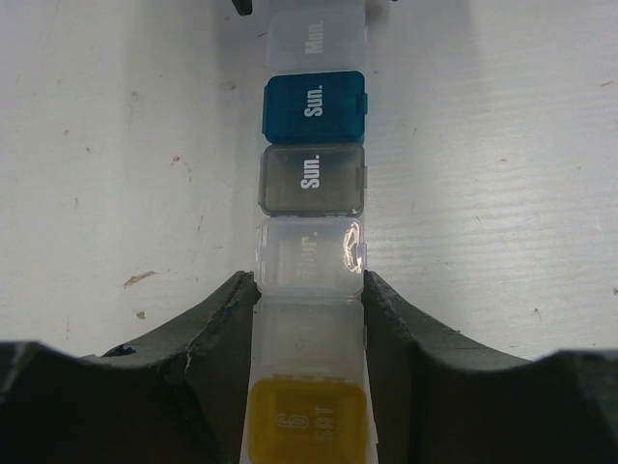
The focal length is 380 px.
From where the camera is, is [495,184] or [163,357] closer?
[163,357]

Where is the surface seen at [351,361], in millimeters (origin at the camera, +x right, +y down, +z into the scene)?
(14, 42, 129)

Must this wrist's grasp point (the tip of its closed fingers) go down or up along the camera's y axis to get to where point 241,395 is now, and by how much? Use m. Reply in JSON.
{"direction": "down", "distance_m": 0.031}

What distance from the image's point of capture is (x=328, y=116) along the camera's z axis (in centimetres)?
14.3

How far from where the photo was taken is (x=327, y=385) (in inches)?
4.94

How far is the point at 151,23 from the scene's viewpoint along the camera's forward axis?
19.0cm

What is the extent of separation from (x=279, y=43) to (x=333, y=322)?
113 millimetres

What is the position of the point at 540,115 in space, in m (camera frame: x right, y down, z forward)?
(0.094, -0.049, 0.153)

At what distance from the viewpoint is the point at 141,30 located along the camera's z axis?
19.1cm

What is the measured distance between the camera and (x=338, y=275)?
0.433 ft

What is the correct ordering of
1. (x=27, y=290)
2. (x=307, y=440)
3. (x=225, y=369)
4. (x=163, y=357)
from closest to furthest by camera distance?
(x=163, y=357) < (x=225, y=369) < (x=307, y=440) < (x=27, y=290)

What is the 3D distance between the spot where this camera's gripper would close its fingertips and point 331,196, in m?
0.035

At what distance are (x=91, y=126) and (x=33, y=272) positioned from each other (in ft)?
0.248

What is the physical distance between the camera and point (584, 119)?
0.150 m

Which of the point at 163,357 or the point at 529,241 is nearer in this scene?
the point at 163,357

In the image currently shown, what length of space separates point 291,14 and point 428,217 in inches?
4.00

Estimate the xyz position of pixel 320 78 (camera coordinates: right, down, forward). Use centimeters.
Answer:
(0.4, -6.1, 14.7)

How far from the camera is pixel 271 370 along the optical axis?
0.131m

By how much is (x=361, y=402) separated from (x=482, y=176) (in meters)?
0.099

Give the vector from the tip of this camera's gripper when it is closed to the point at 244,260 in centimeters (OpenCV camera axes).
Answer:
(-2.8, -0.7, 1.3)

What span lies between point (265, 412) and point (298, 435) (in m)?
0.013

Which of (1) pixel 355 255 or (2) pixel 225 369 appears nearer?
(2) pixel 225 369

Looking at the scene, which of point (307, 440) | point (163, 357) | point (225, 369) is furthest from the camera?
point (307, 440)

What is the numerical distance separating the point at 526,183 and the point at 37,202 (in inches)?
8.78

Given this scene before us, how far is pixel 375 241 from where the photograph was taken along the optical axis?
0.155m

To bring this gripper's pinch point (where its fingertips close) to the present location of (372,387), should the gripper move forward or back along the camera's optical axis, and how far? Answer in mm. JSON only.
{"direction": "back", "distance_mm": 26}

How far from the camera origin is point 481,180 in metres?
0.152
